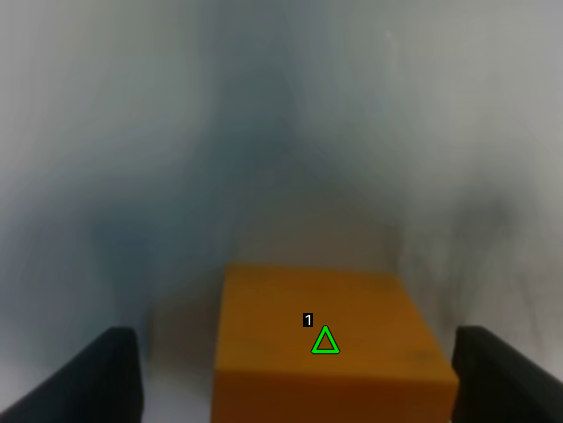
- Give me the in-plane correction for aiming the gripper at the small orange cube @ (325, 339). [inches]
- Correction is 0.1 inches right and 0.2 inches up.
